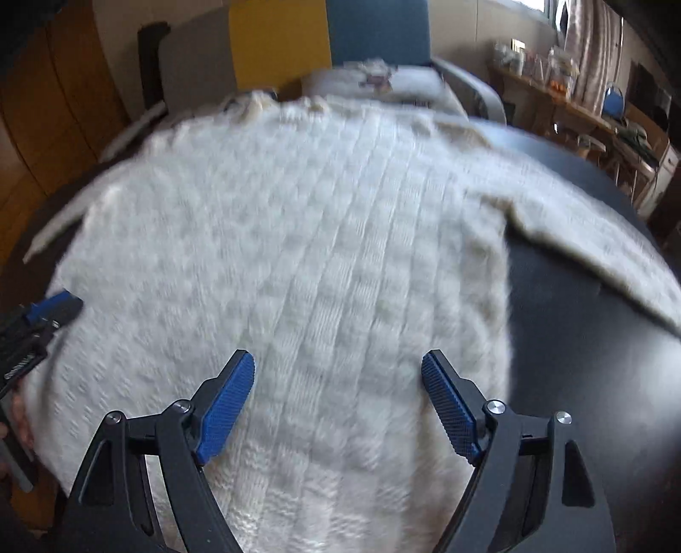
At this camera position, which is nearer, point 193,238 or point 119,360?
point 119,360

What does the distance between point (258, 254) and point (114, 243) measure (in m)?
0.17

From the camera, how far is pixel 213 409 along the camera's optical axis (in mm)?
71

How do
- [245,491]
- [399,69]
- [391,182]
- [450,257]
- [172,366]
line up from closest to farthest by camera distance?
[245,491]
[172,366]
[450,257]
[391,182]
[399,69]

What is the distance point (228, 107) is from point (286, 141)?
64.0 centimetres

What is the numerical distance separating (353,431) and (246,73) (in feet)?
3.73

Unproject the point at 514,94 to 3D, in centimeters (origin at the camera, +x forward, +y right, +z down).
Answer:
(82.1, 90.6, -96.8)

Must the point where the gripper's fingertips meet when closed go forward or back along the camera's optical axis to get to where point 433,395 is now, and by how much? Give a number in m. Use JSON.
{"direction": "back", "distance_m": 0.033}

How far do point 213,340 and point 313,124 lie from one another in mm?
261

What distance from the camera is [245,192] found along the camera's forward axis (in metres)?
0.20

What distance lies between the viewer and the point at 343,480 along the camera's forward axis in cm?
8.8

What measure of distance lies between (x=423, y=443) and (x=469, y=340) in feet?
0.18

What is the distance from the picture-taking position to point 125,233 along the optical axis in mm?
194

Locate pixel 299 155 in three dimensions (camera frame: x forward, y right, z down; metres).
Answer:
(0.225, -0.034, -0.123)

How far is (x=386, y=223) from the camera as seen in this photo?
166 mm

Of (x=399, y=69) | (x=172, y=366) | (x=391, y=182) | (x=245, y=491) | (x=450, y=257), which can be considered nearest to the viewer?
(x=245, y=491)

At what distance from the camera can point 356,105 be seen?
28.3 cm

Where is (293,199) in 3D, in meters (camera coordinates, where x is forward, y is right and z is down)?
(0.188, -0.031, -0.064)

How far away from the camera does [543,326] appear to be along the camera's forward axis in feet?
0.40

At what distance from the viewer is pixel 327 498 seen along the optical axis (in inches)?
3.28

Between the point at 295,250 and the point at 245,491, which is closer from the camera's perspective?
the point at 245,491

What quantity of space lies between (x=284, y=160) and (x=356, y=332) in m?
0.18

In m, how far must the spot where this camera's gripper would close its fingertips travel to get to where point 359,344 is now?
0.01

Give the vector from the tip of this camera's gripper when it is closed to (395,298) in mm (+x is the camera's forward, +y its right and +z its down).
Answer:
(6, 30, -30)

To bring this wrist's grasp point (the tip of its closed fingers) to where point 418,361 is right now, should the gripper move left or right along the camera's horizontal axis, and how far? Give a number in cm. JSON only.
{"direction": "right", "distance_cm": 3.8}

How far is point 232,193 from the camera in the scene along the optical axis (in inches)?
7.94

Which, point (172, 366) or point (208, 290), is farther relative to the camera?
point (208, 290)
